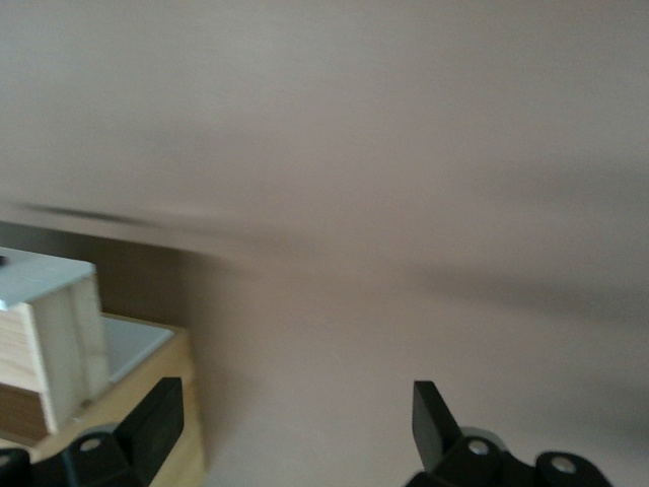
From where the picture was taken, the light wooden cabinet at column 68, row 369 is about 35.0 cm away.
